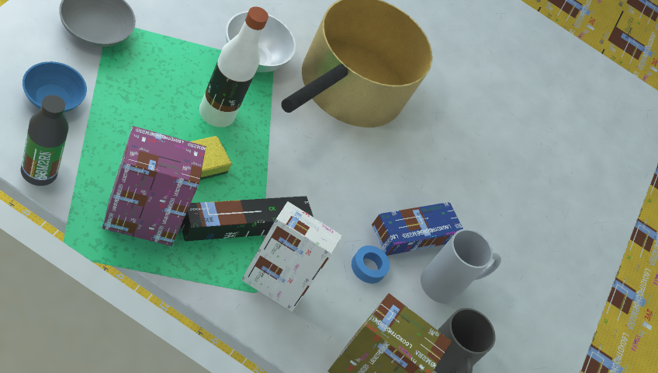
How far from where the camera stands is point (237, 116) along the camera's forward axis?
1.618m

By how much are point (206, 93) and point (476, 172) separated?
19.62 inches

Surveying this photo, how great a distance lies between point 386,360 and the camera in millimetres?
1323

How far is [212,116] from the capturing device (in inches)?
61.91

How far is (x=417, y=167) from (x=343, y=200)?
0.171m

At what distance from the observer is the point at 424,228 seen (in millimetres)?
1579

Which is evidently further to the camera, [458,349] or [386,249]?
[386,249]

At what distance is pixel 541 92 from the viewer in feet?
6.308

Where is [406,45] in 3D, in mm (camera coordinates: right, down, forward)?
(138, -250, 1760)

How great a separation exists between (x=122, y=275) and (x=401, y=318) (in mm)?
1221

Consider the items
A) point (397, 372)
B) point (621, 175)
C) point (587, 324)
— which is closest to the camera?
point (397, 372)

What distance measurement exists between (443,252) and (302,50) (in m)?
0.480

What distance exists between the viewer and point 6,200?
239.9 centimetres

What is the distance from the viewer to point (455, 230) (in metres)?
1.598

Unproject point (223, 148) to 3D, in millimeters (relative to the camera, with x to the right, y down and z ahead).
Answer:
(-164, -59, 1536)

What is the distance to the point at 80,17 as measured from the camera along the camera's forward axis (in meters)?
1.615

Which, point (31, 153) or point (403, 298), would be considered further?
point (403, 298)
